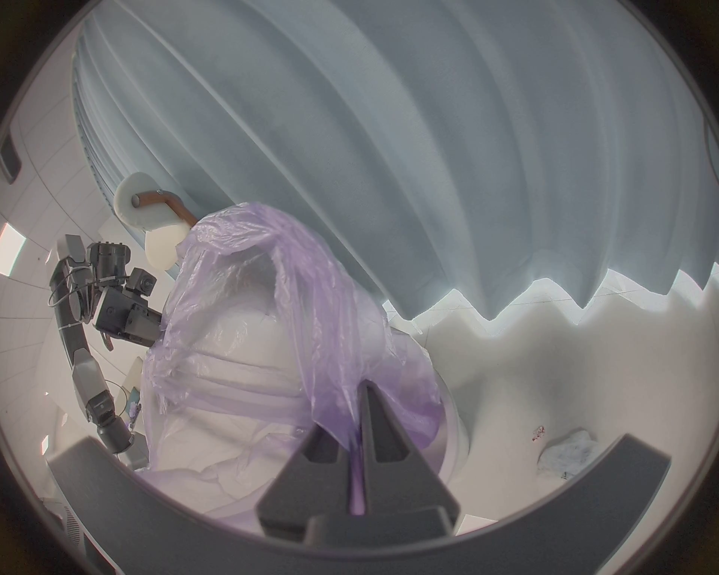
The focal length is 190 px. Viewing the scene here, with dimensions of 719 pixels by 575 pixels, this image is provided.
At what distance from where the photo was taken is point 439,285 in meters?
0.49

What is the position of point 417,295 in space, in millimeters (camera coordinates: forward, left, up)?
(495, -156, -20)

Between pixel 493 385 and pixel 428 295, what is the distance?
0.27 metres

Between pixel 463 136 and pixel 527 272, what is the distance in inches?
12.43

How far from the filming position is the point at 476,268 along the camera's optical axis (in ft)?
0.98

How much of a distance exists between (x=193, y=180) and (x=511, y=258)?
2.708 feet

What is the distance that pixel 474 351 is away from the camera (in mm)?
392

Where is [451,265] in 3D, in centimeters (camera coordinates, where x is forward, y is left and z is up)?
(40.2, -20.5, 5.0)

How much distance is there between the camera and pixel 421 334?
0.51 m

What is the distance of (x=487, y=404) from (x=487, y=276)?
0.815ft

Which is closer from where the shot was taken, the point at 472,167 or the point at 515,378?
the point at 472,167

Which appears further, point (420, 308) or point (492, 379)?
point (420, 308)

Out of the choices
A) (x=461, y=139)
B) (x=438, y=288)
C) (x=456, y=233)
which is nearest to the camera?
(x=461, y=139)

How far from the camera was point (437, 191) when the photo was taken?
0.25 metres

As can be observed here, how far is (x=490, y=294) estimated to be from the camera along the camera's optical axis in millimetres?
340

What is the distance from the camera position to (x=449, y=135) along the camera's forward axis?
191 mm

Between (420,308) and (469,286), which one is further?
(420,308)

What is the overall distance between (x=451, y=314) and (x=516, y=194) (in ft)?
1.11

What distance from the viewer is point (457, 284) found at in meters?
0.45

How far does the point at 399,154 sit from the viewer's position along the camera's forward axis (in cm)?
27.0

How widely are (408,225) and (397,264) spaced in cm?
9.1

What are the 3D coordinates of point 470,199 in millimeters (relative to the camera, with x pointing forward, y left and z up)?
(235, -159, 125)

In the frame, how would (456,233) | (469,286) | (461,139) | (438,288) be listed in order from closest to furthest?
(461,139), (456,233), (469,286), (438,288)
